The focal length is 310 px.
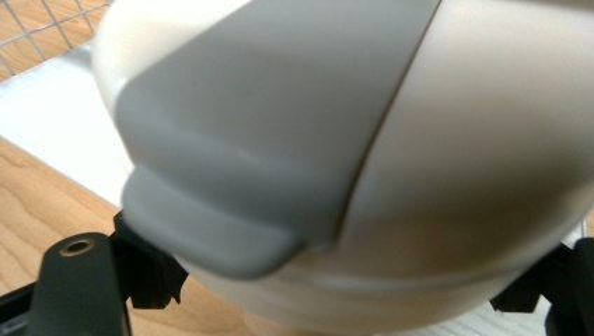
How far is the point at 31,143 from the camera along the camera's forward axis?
0.635ft

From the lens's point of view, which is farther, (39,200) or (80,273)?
(39,200)

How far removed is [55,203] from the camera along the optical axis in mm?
181

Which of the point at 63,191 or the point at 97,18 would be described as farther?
the point at 97,18

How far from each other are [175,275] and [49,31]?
1.248 ft

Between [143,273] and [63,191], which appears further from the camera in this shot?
[63,191]

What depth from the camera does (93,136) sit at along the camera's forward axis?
19.6cm

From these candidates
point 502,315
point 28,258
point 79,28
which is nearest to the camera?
point 502,315

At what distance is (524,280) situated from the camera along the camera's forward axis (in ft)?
0.246

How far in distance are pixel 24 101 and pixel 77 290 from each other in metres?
0.242

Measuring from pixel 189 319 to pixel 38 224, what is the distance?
0.362 ft

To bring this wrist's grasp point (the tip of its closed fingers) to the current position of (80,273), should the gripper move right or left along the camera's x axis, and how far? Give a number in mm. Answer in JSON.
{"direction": "left", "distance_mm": 51}

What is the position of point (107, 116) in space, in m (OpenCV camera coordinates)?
(-0.131, -0.035, 0.209)

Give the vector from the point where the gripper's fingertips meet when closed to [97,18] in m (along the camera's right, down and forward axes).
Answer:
(-0.236, -0.176, 0.232)

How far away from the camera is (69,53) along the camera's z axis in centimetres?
26.5

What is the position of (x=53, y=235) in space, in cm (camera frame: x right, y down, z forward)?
(-13.5, 3.8, 16.8)

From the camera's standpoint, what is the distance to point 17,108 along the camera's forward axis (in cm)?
21.7

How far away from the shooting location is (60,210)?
0.585ft

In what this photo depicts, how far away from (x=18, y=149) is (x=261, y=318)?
209 millimetres

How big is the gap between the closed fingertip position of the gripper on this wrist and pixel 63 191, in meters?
0.171

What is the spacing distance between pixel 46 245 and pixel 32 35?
0.904 ft

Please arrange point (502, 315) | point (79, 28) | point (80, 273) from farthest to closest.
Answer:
point (79, 28) > point (502, 315) > point (80, 273)

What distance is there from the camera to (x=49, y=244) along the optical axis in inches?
6.47

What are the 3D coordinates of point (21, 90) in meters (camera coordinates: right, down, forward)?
(-0.210, -0.059, 0.231)

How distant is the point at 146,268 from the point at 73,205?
14.4cm

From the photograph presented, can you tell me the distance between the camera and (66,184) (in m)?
0.191

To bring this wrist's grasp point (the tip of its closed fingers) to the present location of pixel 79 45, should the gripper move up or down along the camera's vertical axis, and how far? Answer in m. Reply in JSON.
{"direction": "up", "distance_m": 0.118}
